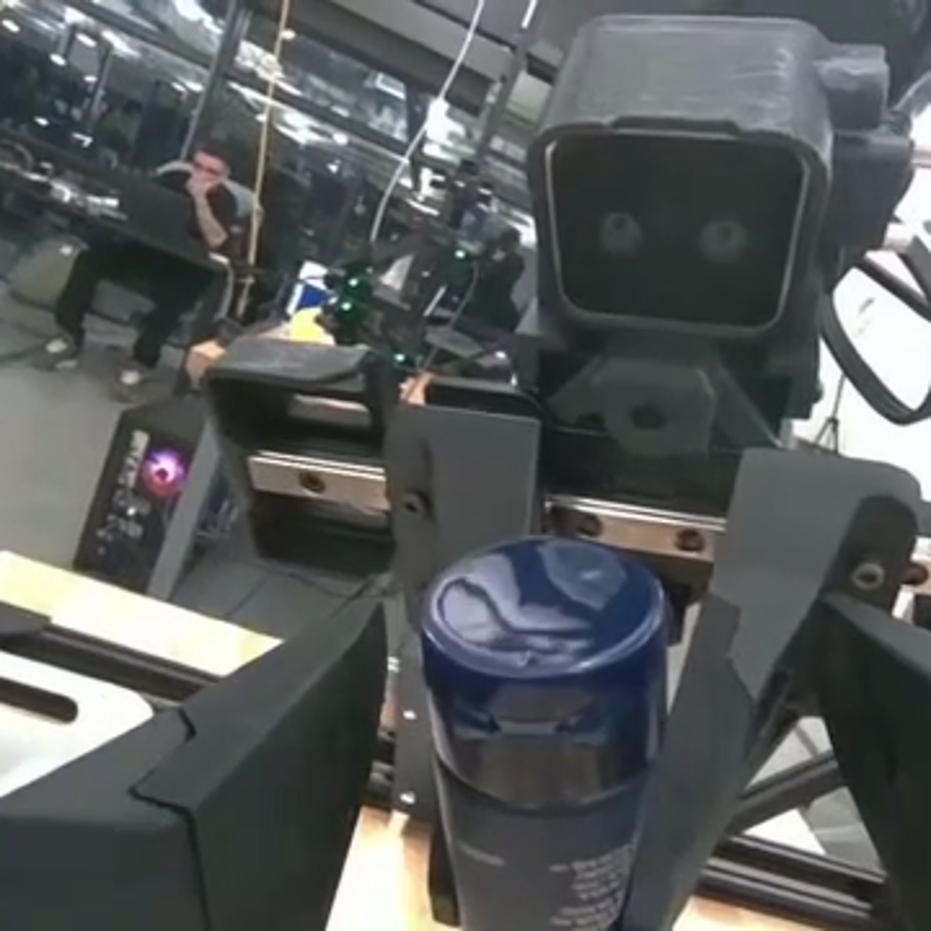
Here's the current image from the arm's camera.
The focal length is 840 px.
What distance is the dark navy mini tube at 546,609 from the camera at? Round it. Tell me briefly.

I'd estimate 0.10 m.

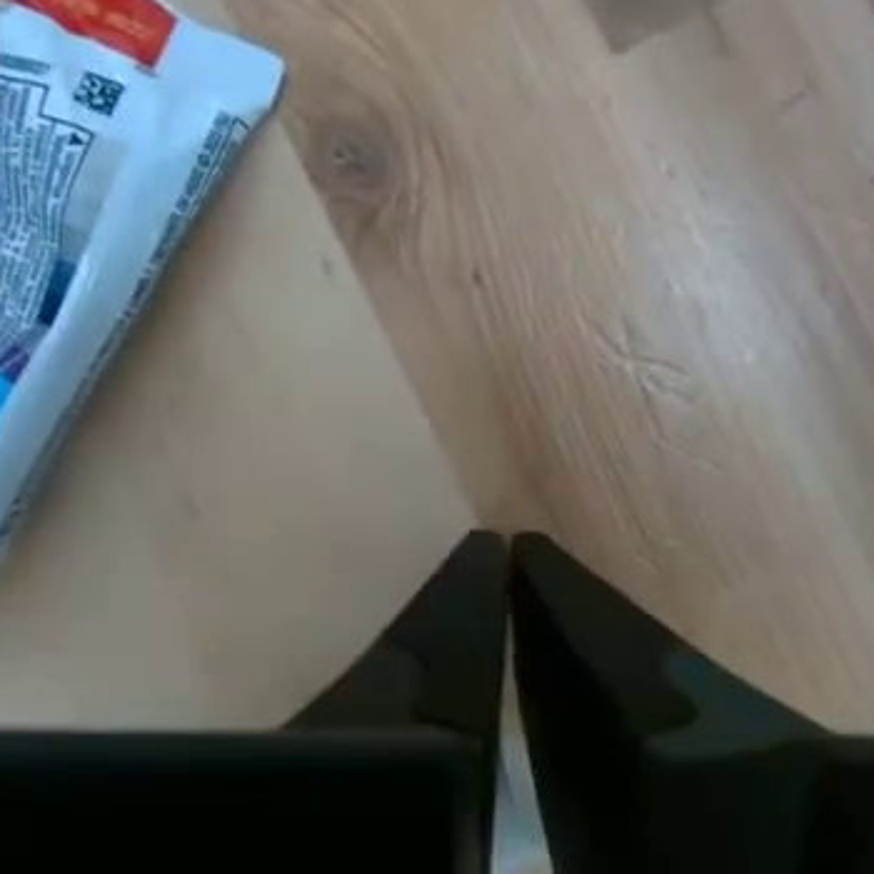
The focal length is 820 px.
What distance is the white tube at 126,96 from the camera at? Round it. Tell me briefly.

I'd estimate 0.10 m.

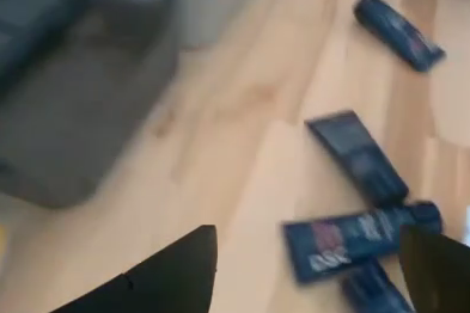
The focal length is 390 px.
What distance is the dark navy mini tube at 383,20 from the camera at? Round it. Tell me briefly.

I'd estimate 0.40 m.

